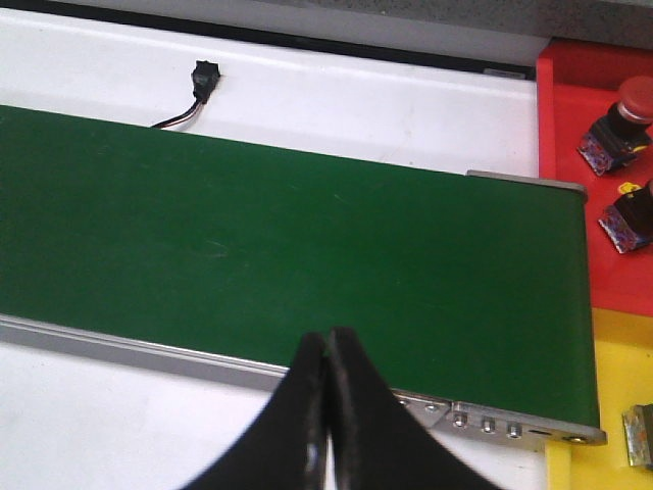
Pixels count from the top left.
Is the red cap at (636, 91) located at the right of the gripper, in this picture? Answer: yes
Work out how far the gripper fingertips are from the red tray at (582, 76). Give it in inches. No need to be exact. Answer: Estimated at 17 in.
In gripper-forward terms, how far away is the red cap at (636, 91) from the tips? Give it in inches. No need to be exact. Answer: Close to 11 in.
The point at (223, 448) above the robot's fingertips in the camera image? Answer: No.
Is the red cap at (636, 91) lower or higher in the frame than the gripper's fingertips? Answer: The red cap at (636, 91) is higher in the frame.
